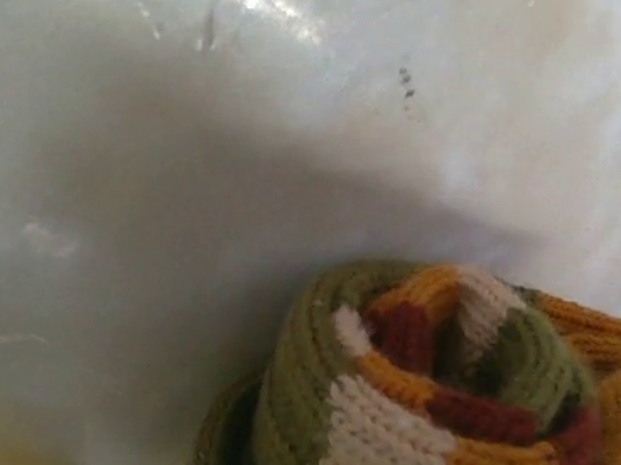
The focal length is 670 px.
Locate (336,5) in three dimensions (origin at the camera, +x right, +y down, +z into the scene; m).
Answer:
(0.003, -0.023, 0.068)

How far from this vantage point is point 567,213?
0.364 ft

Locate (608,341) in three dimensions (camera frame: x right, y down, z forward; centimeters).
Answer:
(3.6, 1.3, 8.0)

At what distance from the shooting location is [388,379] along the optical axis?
60mm

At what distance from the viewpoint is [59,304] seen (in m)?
0.069

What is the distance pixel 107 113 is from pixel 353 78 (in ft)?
0.088

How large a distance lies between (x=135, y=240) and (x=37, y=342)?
0.015 m

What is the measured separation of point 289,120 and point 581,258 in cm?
7.4

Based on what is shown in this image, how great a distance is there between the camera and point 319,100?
7.3cm

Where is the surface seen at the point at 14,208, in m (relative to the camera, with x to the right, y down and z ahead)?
(-0.027, -0.002, 0.061)

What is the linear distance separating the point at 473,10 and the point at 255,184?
0.032 metres

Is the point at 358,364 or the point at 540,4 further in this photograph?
the point at 540,4

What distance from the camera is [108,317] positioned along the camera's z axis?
73 mm

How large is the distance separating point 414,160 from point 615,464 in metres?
0.042

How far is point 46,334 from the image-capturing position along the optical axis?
7.0 cm

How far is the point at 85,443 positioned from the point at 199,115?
0.146ft

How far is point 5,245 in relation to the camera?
63 millimetres

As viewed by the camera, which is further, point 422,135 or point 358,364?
point 422,135

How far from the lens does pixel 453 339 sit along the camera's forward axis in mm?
78

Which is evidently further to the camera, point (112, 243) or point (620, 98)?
point (620, 98)

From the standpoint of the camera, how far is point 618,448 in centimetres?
6.4
